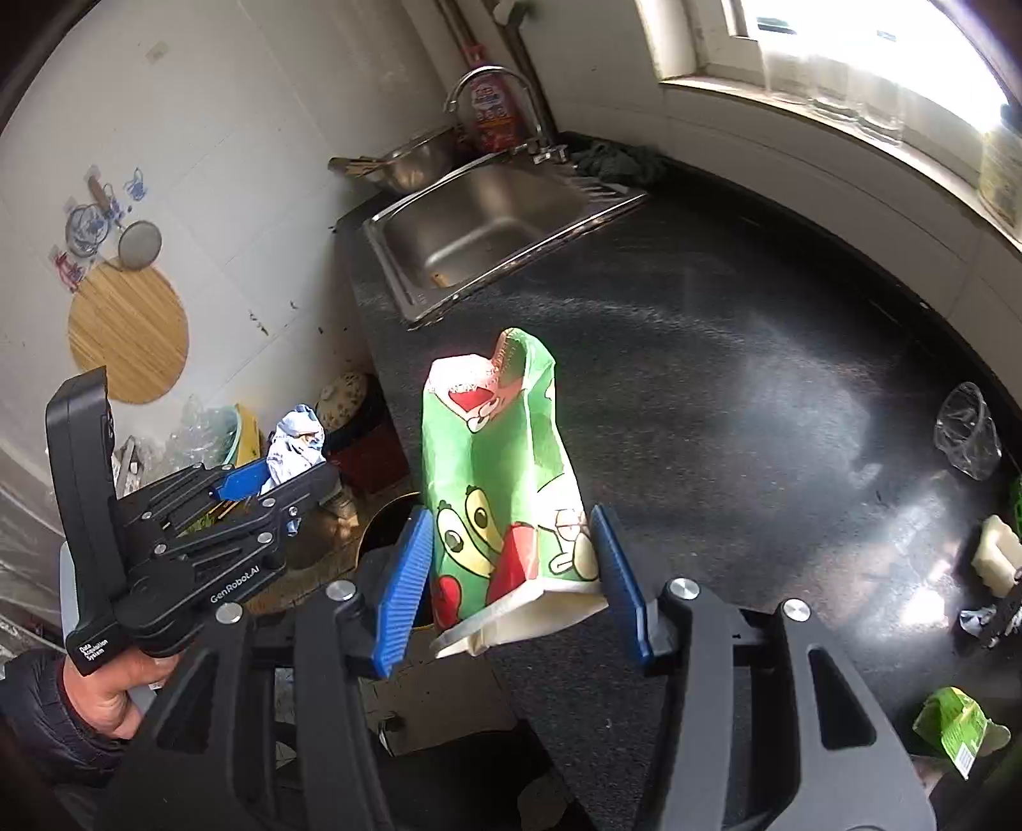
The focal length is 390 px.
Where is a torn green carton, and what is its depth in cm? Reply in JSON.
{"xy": [516, 573], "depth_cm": 10.0}
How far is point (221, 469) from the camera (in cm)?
18.0
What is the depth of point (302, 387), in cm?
121.5
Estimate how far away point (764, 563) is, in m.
0.223
